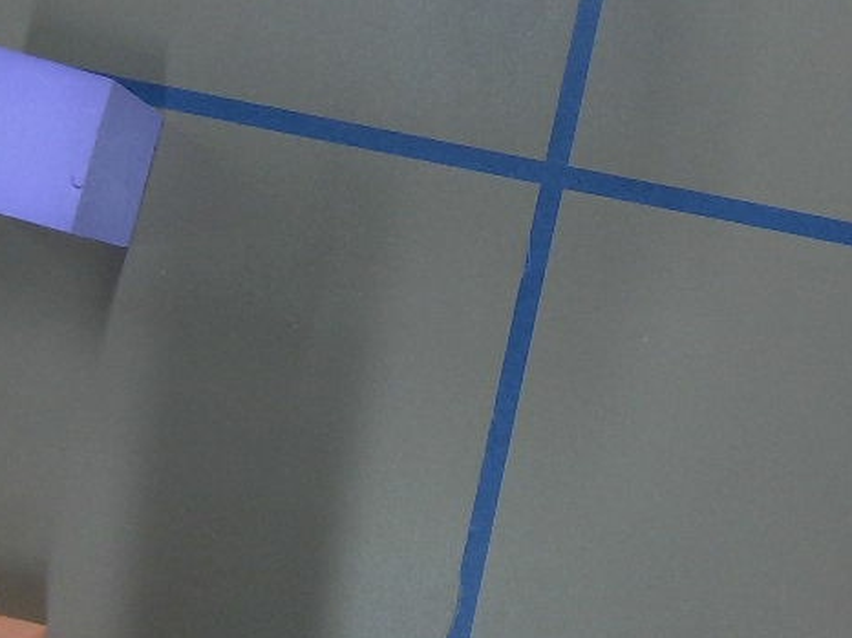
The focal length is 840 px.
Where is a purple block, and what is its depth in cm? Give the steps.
Pixel: (44, 143)
Endpoints: (22, 217), (65, 66)
Apparent span = sqrt((65 - 22)^2 + (217 - 66)^2) = 157 px
Physical span ≈ 5.9 cm
Depth = focal length * physical span / apparent span = 840 * 5.9 / 157 = 31.6 cm
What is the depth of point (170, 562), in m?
0.371
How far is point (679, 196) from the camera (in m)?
0.370
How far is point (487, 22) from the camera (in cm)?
37.2
